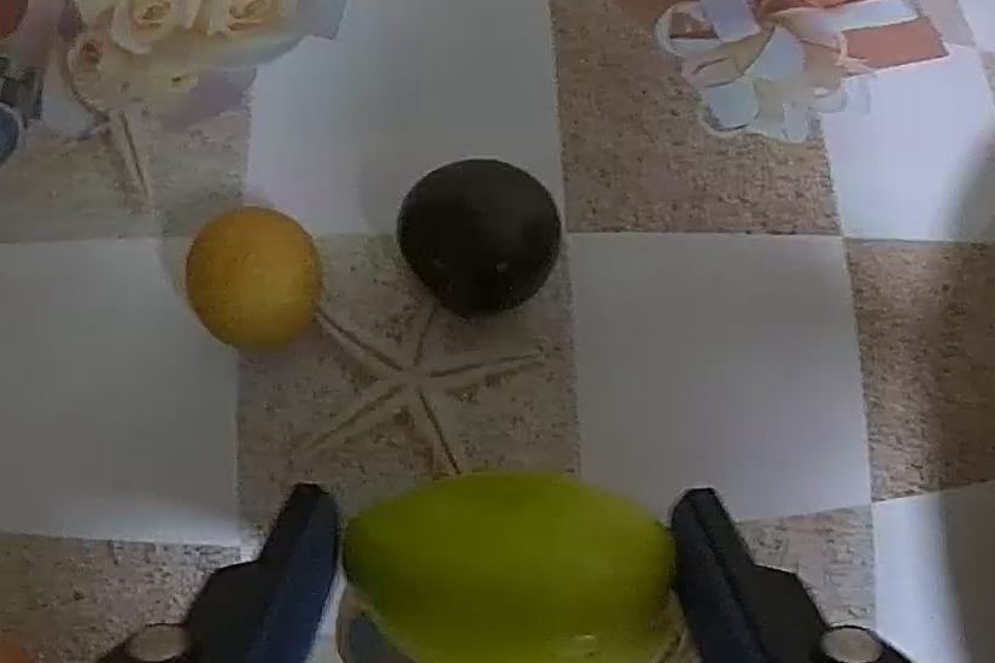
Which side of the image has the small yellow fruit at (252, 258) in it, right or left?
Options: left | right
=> left
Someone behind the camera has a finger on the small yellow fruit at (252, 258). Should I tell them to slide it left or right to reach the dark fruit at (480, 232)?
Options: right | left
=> right
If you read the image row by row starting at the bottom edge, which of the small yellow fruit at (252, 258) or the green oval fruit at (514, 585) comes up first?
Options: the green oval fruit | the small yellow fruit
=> the green oval fruit
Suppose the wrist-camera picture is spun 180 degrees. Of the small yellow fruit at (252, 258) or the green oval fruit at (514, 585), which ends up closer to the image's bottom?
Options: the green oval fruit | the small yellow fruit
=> the small yellow fruit
